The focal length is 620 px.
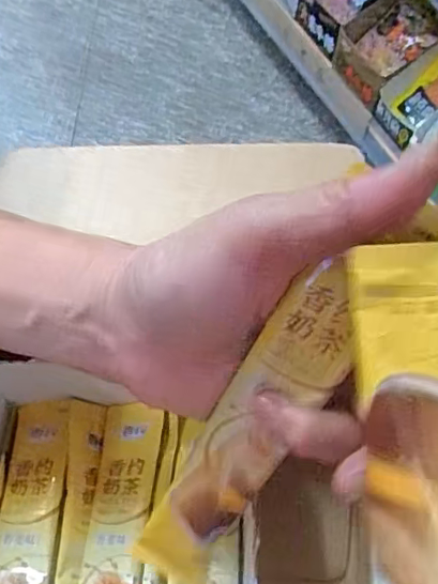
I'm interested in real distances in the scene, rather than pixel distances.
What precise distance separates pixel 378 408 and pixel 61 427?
21.2cm

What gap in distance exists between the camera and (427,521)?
140mm

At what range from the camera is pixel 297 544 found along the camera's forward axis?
32.7 centimetres

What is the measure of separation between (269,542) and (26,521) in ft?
0.43

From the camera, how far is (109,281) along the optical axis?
211mm

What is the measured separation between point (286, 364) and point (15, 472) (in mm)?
179

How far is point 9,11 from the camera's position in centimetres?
119.7

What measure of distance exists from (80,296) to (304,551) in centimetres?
20.2

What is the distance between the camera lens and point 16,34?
45.91 inches

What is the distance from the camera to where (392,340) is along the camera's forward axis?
0.15m

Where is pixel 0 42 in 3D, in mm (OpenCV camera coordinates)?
(-394, -441, 1159)

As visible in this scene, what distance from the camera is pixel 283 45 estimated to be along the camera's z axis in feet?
3.71

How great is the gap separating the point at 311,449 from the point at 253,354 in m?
0.04

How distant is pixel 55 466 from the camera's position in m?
0.30

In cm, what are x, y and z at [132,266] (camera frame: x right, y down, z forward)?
(-2.9, -0.7, 20.6)

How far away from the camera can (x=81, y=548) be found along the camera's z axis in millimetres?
287

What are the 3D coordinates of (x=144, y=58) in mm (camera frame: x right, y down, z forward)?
(-137, -415, 1167)
